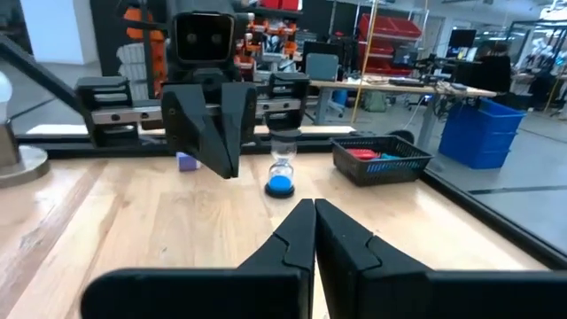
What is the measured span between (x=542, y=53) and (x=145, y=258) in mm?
6488

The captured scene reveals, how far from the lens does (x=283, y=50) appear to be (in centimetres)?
201.7

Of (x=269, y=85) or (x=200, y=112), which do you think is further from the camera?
(x=269, y=85)

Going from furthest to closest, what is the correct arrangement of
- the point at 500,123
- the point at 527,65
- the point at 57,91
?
the point at 527,65 > the point at 500,123 > the point at 57,91

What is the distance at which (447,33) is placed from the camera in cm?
481.1

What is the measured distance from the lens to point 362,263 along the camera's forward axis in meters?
0.060

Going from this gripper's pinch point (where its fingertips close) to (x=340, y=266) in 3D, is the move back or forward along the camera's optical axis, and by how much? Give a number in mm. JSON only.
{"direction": "back", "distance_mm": 38}

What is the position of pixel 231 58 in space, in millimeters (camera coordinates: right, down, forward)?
(-45, -88, 246)

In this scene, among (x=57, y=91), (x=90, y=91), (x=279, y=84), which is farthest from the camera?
(x=57, y=91)

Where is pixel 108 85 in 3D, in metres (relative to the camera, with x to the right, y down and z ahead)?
(-0.126, -0.054, 0.205)

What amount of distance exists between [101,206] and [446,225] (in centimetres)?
46.1

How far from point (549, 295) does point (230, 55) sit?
0.810 ft

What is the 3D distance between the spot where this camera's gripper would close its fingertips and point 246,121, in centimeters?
15.0

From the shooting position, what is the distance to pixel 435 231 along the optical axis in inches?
15.00

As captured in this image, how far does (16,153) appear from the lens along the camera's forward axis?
15.69 inches

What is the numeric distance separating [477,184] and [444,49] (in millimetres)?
3349

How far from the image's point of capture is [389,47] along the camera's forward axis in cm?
449.4

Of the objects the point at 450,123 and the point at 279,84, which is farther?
the point at 450,123

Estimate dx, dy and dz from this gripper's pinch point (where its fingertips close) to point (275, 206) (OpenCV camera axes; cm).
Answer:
(-2.2, 4.6, 29.4)

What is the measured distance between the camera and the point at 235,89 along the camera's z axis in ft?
0.736

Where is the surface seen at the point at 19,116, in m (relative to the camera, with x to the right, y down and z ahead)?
(-2.464, -0.413, 2.656)

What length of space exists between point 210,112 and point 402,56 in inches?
191.02

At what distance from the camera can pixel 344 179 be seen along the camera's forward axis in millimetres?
497

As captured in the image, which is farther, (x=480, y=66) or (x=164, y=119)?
(x=480, y=66)

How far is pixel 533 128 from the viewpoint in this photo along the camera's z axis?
14.712ft

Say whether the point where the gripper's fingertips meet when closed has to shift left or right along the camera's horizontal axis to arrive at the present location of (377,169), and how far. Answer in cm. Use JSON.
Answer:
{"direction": "right", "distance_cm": 14.2}
